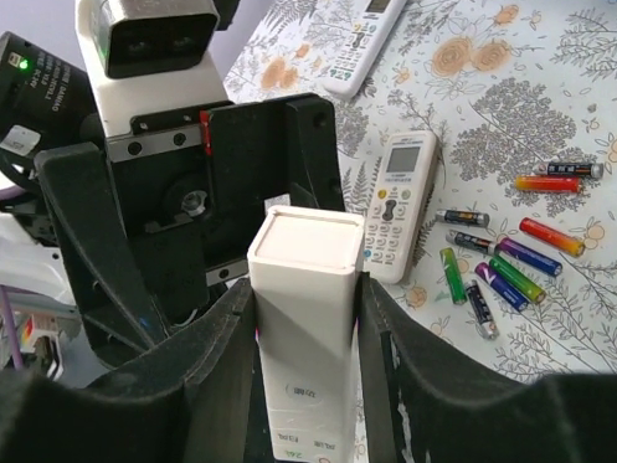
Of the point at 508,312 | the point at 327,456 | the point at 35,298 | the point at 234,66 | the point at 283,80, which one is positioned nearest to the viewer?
the point at 327,456

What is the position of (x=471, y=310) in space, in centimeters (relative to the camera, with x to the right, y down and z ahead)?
(11.7, 5.7, 35.1)

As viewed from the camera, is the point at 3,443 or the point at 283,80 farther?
the point at 283,80

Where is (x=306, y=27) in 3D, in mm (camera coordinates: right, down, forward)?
(-3, -264, 628)

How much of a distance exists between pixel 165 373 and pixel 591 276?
30.0 centimetres

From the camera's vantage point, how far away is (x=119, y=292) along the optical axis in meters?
0.184

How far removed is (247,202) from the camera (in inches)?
9.49

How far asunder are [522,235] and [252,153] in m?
0.212

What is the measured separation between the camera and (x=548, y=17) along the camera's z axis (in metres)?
0.379

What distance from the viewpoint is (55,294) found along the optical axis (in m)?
0.479

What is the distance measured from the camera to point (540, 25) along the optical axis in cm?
38.2

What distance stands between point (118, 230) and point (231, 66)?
2.101ft

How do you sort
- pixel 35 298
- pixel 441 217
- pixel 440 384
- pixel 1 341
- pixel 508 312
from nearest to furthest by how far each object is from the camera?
pixel 440 384, pixel 508 312, pixel 441 217, pixel 35 298, pixel 1 341

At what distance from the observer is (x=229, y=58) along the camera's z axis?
762 mm

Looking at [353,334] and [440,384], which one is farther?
[353,334]

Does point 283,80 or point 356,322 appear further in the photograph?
point 283,80

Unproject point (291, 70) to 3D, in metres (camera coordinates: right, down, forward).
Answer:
(-0.022, -0.206, 0.621)

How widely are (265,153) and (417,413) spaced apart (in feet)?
0.603

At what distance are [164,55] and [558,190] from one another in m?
0.266

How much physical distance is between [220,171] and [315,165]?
0.044m

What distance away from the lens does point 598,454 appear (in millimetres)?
31

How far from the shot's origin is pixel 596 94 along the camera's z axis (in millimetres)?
333

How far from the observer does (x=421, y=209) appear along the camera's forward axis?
0.392 meters
